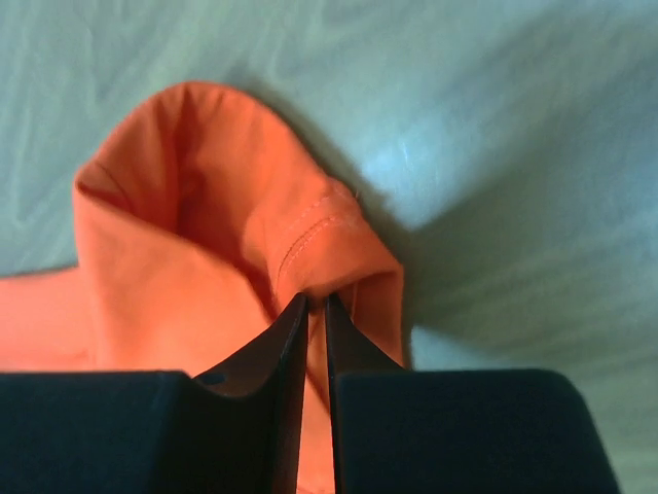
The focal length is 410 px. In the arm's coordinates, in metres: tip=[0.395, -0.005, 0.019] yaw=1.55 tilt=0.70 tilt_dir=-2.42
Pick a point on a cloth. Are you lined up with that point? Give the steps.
Cloth: pixel (209, 218)
Spot straight below the gripper: (321, 297)
Error right in the image ≈ -0.049 m
Error up in the image ≈ 0.025 m
Image right, in the arm's axes = (cos(yaw), sin(yaw)) = (cos(1.55), sin(1.55)) = (0.021, 1.000)
Image up, in the arm's axes = (-sin(yaw), cos(yaw)) = (-1.000, 0.021)
Move = error right × image right + error up × image up = -0.049 × (0.021, 1.000) + 0.025 × (-1.000, 0.021) = (-0.026, -0.048) m
Goal = tip + move = (0.395, -0.005) + (-0.026, -0.048) = (0.369, -0.053) m
Distance to move = √((-0.026)² + (-0.048)²) = 0.055 m
Lined up (within 0.02 m)? 0.055 ≥ 0.02, so no
